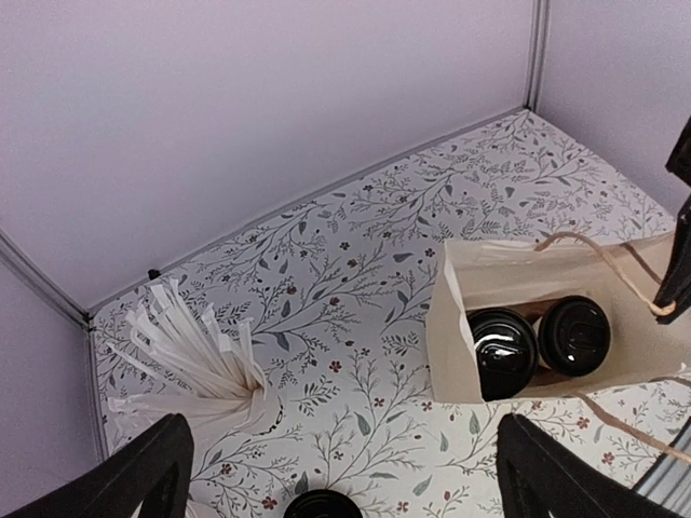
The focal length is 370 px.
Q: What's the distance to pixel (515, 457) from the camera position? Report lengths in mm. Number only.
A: 80
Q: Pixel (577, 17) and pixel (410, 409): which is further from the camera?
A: pixel (577, 17)
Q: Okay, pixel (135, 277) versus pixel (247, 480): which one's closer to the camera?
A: pixel (247, 480)
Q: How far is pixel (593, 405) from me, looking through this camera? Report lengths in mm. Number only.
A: 380
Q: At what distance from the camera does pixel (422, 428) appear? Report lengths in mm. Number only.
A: 417
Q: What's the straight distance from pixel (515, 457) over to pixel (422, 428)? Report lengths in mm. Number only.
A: 379
